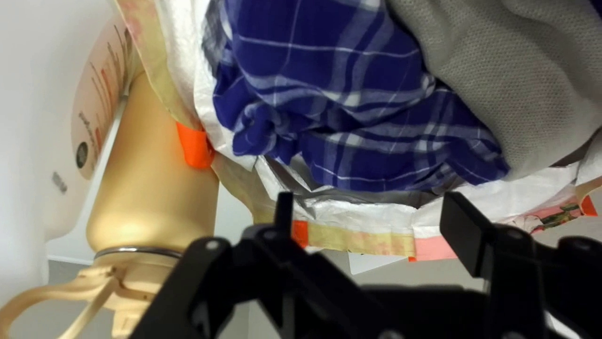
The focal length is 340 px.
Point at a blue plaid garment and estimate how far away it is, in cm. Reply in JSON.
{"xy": [302, 60], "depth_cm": 17.6}
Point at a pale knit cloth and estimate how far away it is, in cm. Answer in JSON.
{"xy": [513, 50], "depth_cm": 20.0}
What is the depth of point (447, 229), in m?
0.156
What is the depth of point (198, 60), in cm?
22.0
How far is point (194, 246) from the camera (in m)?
0.112
